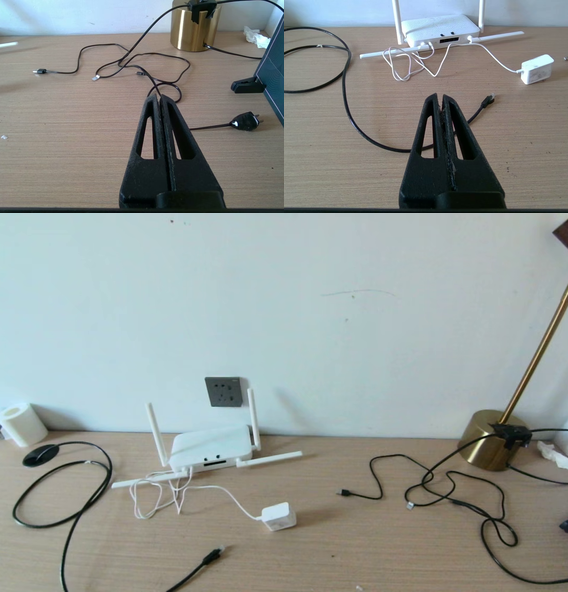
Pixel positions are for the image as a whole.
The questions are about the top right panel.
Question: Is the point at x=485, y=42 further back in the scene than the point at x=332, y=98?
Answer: yes

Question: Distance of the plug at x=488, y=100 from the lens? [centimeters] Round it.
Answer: 39 cm

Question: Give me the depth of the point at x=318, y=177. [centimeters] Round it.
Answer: 29 cm

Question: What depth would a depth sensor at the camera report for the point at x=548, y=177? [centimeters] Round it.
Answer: 29 cm

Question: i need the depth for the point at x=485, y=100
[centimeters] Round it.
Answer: 38 cm

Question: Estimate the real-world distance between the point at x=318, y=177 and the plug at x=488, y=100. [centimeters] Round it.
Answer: 33 cm

